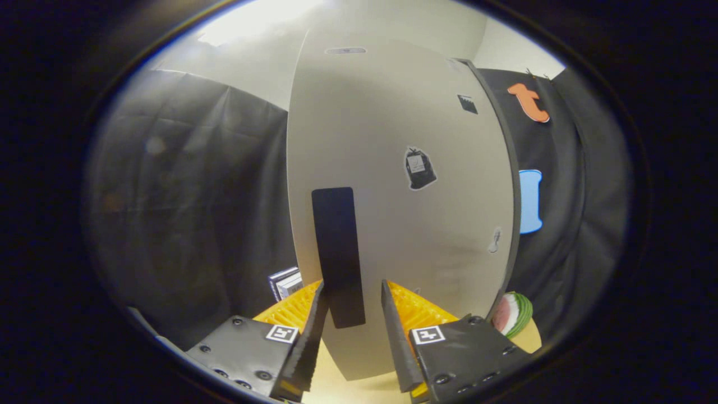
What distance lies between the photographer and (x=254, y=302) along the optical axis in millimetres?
661

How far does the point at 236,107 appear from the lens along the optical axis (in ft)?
1.931

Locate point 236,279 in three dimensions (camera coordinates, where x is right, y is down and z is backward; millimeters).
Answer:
(-565, 358, -621)

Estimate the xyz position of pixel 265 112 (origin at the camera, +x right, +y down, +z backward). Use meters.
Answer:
(-0.531, -0.601, -0.759)

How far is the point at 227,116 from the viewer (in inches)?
21.98

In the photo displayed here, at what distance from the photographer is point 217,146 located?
55.1cm

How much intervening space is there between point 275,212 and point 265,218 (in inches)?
2.82

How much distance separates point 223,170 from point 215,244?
0.360m

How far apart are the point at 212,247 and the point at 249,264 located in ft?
0.672

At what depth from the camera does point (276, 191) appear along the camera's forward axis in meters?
0.871

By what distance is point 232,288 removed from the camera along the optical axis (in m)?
0.591

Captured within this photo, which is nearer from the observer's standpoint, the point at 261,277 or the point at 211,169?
the point at 211,169

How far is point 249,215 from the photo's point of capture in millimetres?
727

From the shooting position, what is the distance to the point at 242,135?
66.0 centimetres

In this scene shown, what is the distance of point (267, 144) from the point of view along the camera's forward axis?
812 mm

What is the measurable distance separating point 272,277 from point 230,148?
0.648 metres

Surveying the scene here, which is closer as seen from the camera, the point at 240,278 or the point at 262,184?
the point at 240,278

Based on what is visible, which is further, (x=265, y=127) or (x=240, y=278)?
(x=265, y=127)

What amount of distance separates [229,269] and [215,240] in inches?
6.20

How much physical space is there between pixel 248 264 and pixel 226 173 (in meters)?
0.477

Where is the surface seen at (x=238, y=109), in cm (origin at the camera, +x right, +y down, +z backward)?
(-60.2, -55.3, -60.5)
